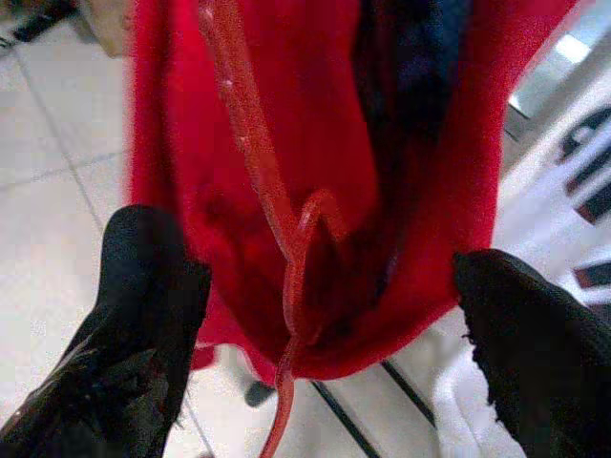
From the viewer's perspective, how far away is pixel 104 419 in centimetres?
5.6

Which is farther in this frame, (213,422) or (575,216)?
(213,422)

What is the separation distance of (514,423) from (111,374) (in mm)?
76

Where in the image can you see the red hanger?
(289,278)

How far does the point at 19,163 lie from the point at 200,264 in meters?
1.146

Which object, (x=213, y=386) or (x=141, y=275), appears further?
(x=213, y=386)

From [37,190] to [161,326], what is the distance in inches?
42.64

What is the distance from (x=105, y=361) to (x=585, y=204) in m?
0.385

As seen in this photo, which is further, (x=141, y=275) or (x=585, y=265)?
(x=585, y=265)

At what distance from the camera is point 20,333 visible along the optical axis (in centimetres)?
76.0

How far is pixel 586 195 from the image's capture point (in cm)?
33.0

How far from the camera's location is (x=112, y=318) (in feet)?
0.210

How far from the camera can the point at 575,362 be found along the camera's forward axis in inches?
2.54

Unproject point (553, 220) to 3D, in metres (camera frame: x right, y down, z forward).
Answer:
(0.232, -0.003, 0.359)

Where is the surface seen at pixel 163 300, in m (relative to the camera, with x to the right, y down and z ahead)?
(-0.027, 0.015, 0.074)

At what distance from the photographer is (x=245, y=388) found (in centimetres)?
76.2

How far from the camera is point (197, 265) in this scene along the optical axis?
0.290ft

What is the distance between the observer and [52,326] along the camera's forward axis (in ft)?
2.536
